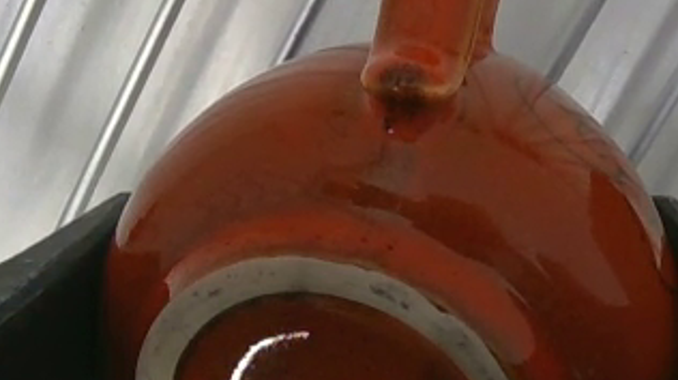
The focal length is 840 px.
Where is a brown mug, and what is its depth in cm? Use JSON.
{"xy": [393, 282], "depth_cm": 8.6}
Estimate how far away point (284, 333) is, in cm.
9.0
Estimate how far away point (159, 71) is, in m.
0.207
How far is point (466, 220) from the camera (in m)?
0.091
